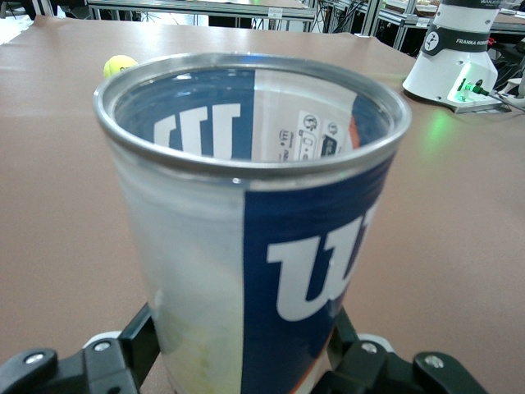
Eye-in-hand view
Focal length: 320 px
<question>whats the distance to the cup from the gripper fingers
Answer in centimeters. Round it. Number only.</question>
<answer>8</answer>
